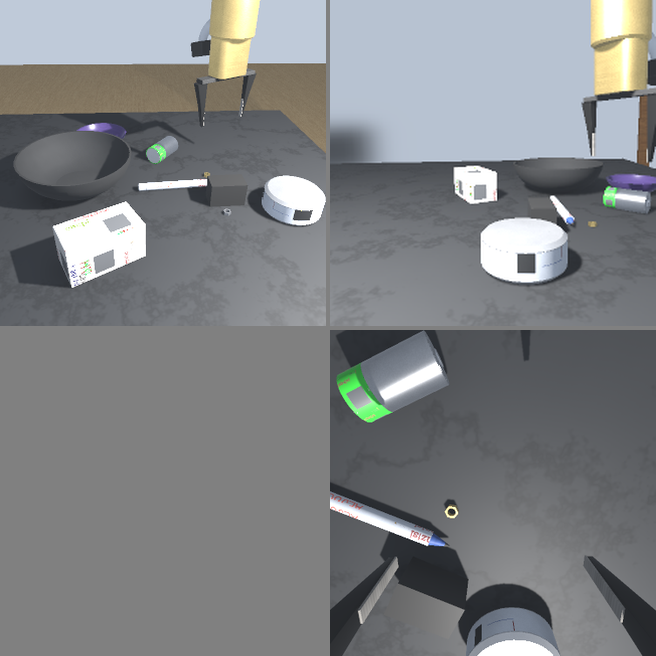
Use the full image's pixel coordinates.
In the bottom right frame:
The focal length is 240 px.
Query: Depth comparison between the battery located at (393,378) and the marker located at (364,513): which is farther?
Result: marker
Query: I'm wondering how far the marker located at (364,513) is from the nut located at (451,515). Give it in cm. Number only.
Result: 6.8
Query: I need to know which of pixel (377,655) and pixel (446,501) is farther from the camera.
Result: pixel (377,655)
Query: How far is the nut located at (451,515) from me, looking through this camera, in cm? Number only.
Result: 19.4
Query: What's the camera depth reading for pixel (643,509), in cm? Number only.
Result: 20.1
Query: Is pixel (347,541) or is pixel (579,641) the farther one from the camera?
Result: pixel (579,641)
